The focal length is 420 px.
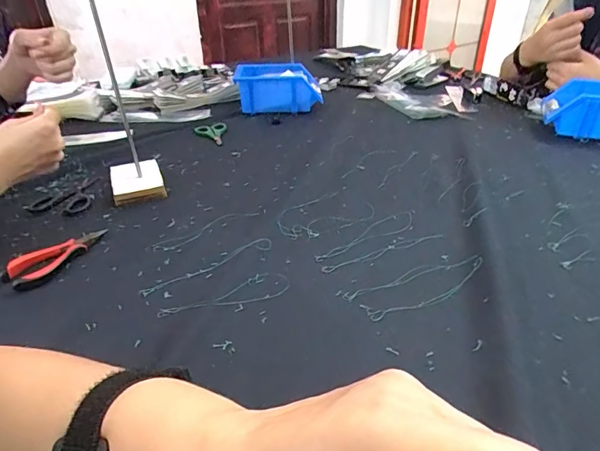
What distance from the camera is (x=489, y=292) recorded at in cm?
42.1

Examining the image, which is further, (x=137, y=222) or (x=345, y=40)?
(x=345, y=40)

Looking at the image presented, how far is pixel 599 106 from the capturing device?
72.6cm

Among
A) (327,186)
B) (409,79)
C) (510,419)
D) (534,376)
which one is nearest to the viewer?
(510,419)

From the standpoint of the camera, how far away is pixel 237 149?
2.418 feet

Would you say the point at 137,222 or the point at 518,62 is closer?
the point at 137,222

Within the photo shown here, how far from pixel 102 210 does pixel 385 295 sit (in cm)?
39.4

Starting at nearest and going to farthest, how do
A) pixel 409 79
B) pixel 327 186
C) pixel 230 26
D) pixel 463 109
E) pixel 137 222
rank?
1. pixel 137 222
2. pixel 327 186
3. pixel 463 109
4. pixel 409 79
5. pixel 230 26

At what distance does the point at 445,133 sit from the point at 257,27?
1.875 metres

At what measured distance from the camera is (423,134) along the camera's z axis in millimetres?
798

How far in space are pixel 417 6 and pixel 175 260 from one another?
8.136 ft

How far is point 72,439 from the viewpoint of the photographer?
0.192 metres

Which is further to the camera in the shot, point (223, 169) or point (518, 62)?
point (518, 62)

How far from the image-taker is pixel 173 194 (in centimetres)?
61.0

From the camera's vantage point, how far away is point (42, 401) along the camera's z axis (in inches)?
9.25

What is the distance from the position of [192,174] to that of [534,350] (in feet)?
1.659

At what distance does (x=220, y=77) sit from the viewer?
3.440 feet

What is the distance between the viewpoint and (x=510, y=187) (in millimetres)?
621

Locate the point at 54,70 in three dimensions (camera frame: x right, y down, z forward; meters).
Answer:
(-0.326, -0.205, 0.564)

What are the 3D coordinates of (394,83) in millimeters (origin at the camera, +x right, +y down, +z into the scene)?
(234, -351, 1049)

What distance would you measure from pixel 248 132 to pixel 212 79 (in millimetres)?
303

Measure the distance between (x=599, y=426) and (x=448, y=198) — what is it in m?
0.337

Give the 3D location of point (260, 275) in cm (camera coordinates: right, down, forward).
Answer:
(-4.2, 5.3, 45.2)
